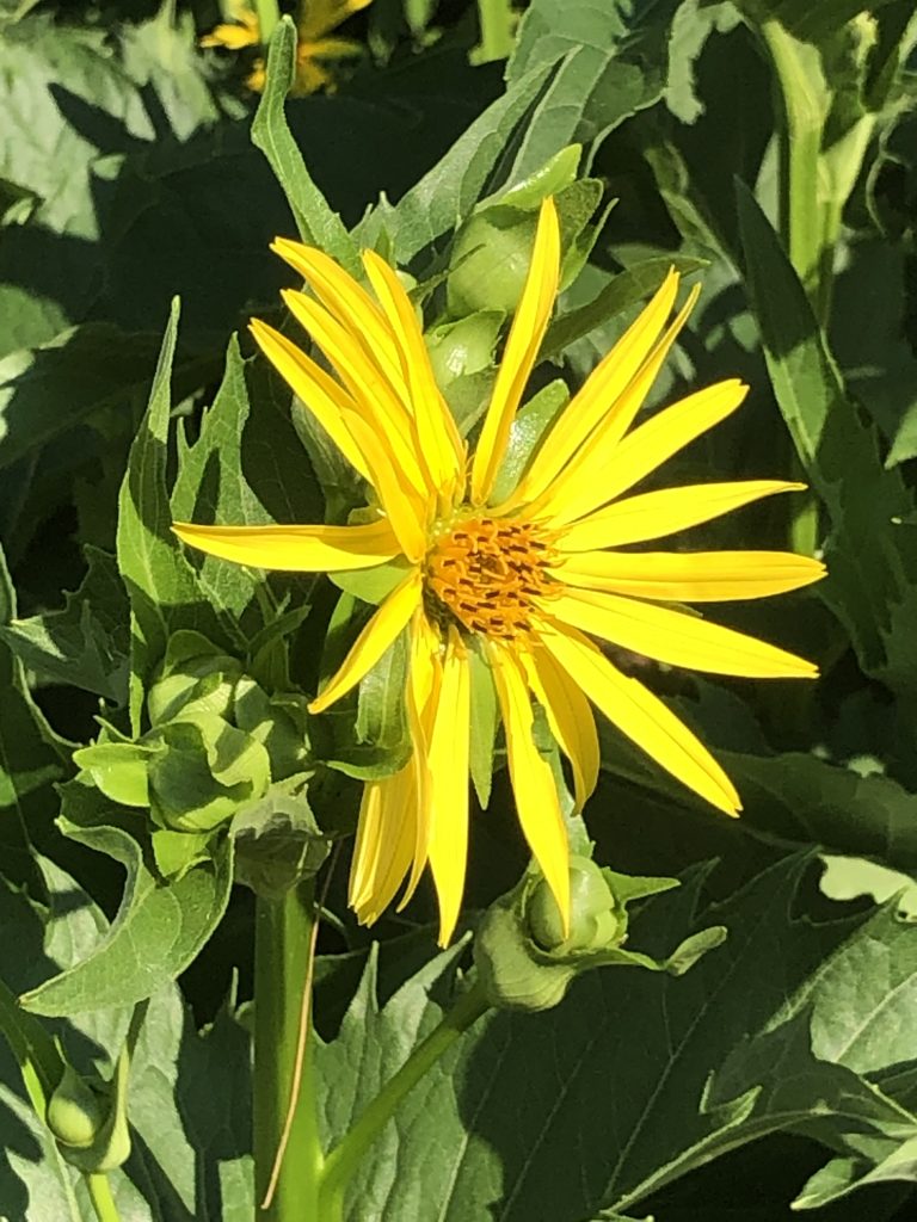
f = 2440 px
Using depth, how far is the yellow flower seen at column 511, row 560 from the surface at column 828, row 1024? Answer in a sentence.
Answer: As the crow flies, the yellow flower seen at column 511, row 560 to the surface at column 828, row 1024 is 11.7 centimetres.
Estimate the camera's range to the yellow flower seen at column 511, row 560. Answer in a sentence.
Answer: From the look of it, the yellow flower seen at column 511, row 560 is 35.8 centimetres from the camera.
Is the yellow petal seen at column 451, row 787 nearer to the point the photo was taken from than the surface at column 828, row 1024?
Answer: yes
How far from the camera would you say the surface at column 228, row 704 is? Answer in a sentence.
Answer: Along the camera's viewing axis, the surface at column 228, row 704 is 33.2 centimetres out.
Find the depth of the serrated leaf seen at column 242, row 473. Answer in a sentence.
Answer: From the look of it, the serrated leaf seen at column 242, row 473 is 36.3 centimetres from the camera.
